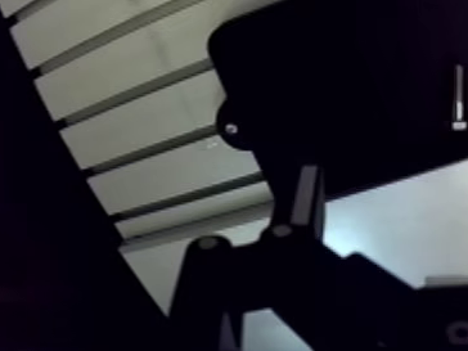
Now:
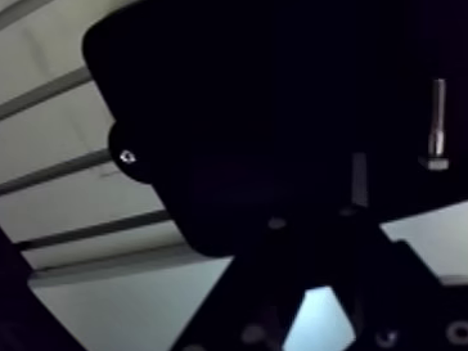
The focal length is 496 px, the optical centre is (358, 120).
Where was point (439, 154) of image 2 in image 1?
[459, 119]
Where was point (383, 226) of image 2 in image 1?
[420, 178]
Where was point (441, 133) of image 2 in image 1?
[460, 103]
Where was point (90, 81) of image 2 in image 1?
[207, 71]
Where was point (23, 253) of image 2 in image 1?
[117, 225]
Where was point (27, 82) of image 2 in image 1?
[148, 74]
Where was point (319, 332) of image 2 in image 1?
hidden
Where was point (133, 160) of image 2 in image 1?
[235, 131]
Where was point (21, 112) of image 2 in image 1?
[138, 98]
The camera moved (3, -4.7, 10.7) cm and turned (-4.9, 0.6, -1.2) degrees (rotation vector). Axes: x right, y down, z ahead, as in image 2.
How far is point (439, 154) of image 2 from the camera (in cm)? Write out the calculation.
Same point in image 1: (459, 119)
Lens distortion: small
Corrected for the turn = (459, 119) rotated by (4.9, -0.6, 1.2) degrees = (454, 79)
Parallax in y = 79 - 154 = -75 px
Pixels from centre = 79 - 120 = -41 px
Depth = (focal length * move down - pixels from centre * move ahead) / parallax = (496 * (-4.7) - (-41) * 10.7) / (-75) = (-2331.2 - (-438.7)) / (-75) = -1892.5 / (-75) = 25.2 cm
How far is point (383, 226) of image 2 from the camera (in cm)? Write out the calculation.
Same point in image 1: (420, 178)
Lens distortion: small
Corrected for the turn = (420, 178) rotated by (4.9, -0.6, 1.2) degrees = (414, 137)
Parallax in y = 137 - 226 = -89 px
Pixels from centre = 137 - 120 = 17 px
Depth = (focal length * move down - pixels from centre * move ahead) / parallax = (496 * (-4.7) - 17 * 10.7) / (-89) = (-2331.2 - 181.9) / (-89) = -2513.1 / (-89) = 28.2 cm
